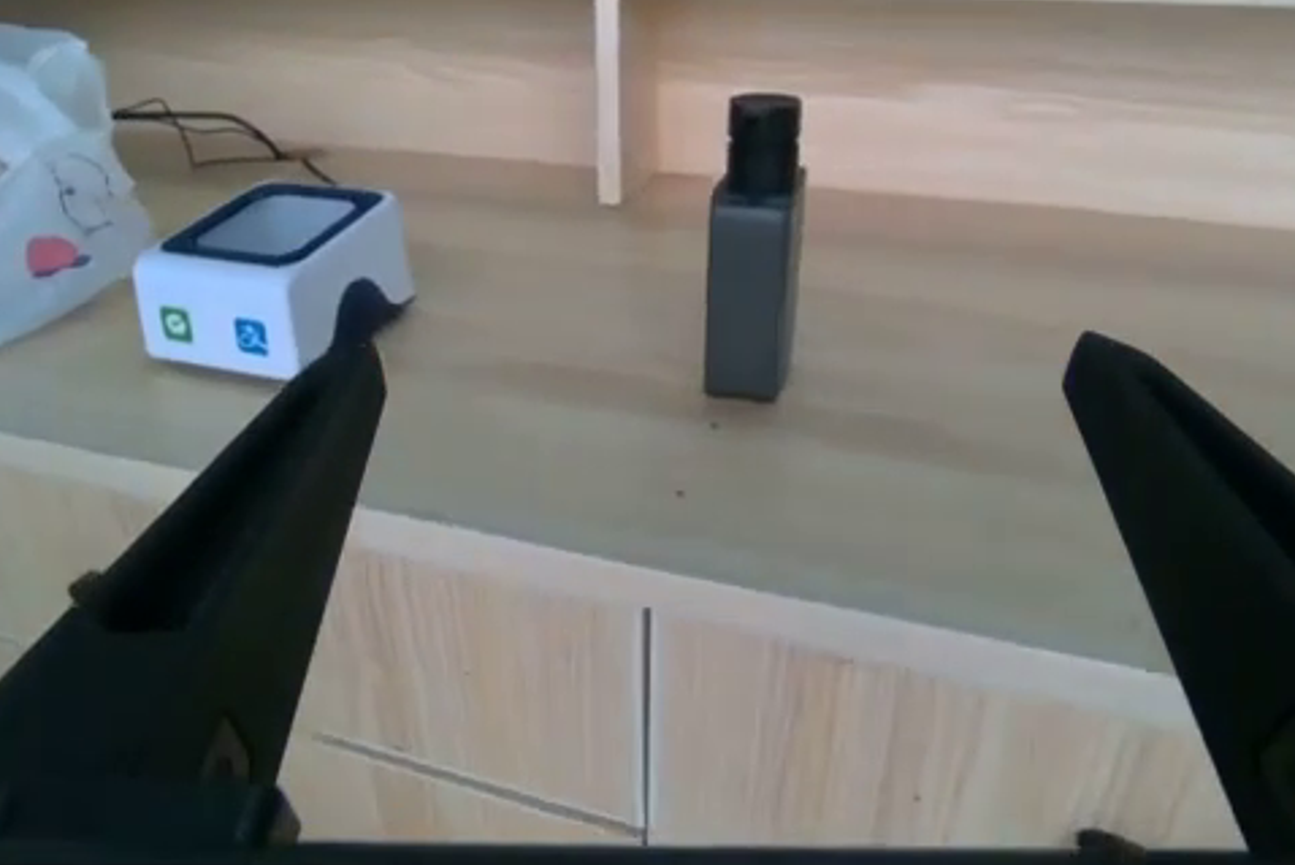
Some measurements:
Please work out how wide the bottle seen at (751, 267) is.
About 3.7 cm.
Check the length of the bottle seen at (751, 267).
I'd guess 13.0 cm.
